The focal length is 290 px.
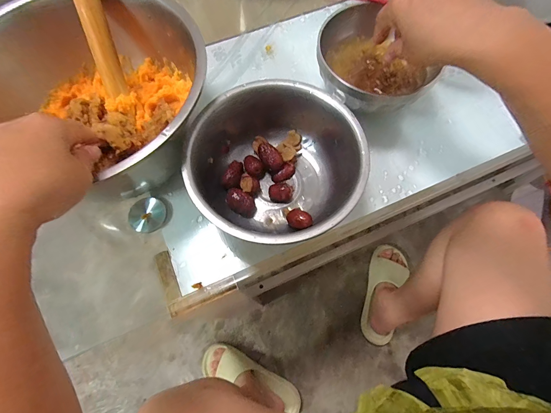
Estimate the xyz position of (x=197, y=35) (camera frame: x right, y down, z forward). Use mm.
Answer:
(-83, -183, 313)

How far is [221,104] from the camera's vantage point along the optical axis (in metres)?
0.322

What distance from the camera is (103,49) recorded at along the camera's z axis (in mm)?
343

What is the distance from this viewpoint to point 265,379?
70.8 centimetres

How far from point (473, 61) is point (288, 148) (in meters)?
0.198

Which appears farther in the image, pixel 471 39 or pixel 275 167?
pixel 275 167

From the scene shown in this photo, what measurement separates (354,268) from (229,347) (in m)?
0.406

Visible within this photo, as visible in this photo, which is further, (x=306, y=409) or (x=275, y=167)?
(x=306, y=409)

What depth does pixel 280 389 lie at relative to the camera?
0.702m

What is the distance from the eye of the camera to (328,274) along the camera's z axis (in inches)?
33.35

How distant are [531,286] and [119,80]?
0.631 m

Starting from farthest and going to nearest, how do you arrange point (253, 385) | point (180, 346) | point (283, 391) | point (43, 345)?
1. point (180, 346)
2. point (283, 391)
3. point (253, 385)
4. point (43, 345)

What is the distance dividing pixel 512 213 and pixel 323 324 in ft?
1.756

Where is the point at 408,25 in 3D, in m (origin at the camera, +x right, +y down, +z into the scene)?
(0.125, -0.171, 0.276)

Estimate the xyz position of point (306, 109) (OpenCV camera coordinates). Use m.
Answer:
(0.036, -0.113, 0.340)

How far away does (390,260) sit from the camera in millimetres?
832

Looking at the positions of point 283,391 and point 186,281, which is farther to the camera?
point 283,391

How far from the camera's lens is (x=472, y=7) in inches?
9.56

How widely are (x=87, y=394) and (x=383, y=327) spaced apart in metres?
0.766

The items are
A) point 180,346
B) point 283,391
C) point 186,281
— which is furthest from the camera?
point 180,346

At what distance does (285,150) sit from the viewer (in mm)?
366

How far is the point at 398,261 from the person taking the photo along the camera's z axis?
84.0 centimetres

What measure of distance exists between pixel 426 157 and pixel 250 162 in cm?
23.3
